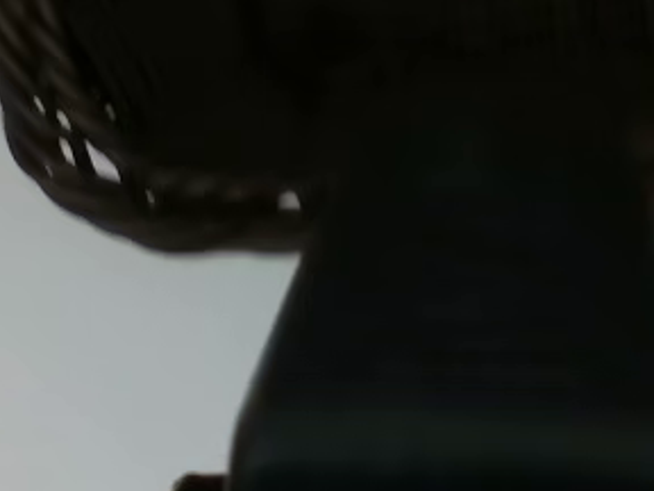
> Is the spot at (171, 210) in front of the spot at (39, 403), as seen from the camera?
yes
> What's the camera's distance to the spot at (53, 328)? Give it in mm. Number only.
272
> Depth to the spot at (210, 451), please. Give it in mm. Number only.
273
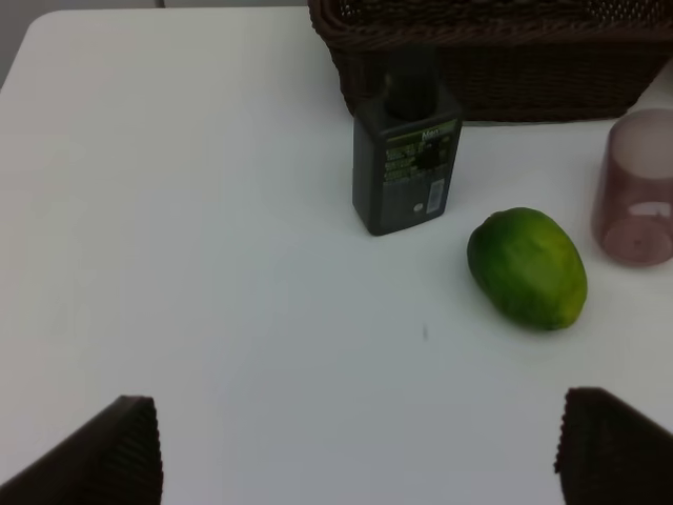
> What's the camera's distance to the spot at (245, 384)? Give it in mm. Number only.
337
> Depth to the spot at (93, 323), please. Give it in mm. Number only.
365
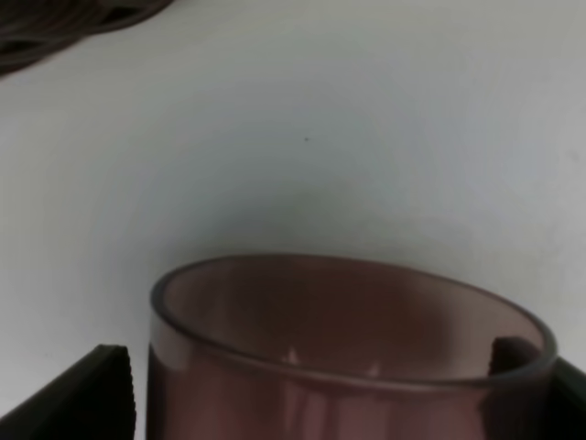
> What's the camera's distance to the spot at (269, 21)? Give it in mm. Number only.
115
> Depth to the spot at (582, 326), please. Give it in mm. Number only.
121
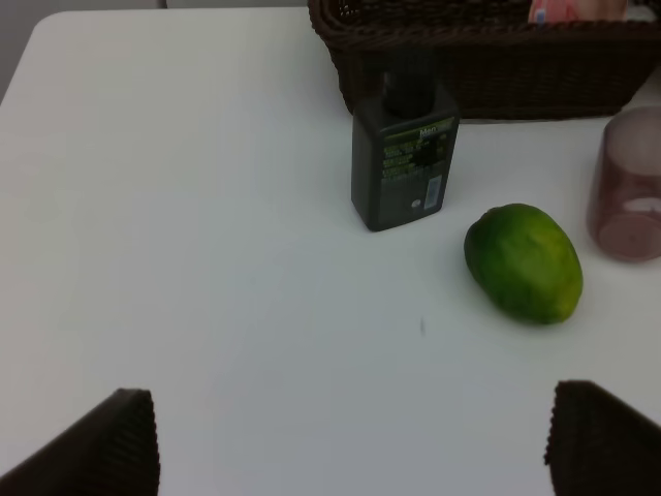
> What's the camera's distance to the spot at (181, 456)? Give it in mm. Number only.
311
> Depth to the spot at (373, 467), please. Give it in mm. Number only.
305
